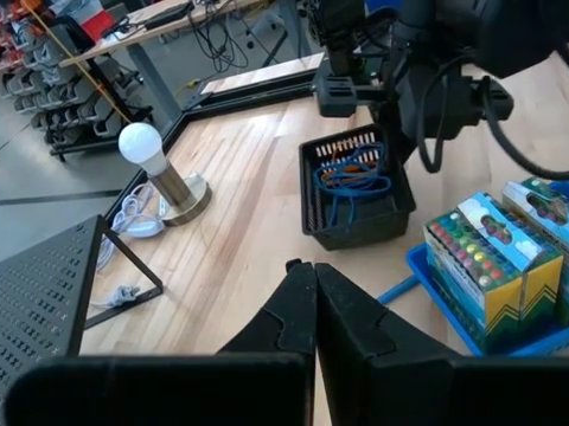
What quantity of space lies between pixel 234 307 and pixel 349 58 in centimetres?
46.9

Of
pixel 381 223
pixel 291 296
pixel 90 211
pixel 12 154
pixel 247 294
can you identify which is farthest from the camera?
pixel 12 154

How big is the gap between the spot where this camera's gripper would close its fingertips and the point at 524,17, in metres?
0.246

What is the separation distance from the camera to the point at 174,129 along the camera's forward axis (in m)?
0.818

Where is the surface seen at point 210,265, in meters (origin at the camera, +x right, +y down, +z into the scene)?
(-0.096, 0.068, 0.496)

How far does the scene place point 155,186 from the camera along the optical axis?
57.8cm

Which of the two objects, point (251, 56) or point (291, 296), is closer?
point (291, 296)

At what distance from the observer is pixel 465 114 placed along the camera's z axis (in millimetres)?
314

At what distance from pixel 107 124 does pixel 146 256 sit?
9.001 feet

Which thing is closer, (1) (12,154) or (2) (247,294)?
(2) (247,294)

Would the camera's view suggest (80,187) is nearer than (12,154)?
Yes

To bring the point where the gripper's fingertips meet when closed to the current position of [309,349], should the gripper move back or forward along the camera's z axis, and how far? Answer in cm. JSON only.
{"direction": "back", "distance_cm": 4.8}

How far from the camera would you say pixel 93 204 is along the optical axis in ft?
8.568

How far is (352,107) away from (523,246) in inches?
7.49

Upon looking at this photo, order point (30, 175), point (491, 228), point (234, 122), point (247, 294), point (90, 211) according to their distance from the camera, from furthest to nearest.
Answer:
point (30, 175) > point (90, 211) > point (234, 122) > point (247, 294) > point (491, 228)

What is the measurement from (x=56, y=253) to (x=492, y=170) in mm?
478

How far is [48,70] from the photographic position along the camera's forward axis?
2638mm

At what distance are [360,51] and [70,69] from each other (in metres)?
2.614

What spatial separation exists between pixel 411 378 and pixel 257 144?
643 mm

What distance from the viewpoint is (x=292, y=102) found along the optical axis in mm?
733

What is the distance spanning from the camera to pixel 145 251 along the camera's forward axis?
0.571 m

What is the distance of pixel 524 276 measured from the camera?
0.779 feet

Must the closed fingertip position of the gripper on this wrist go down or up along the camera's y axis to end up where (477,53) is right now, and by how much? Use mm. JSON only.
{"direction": "up", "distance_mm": 128}

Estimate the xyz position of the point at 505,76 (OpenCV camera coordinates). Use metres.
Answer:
(0.154, -0.096, 0.269)

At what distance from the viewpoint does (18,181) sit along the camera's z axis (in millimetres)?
3406

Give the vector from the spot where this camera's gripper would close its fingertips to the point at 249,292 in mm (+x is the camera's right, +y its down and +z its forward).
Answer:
(-49, 71, 328)

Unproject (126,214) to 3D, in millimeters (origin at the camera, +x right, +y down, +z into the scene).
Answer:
(-254, 3, 612)
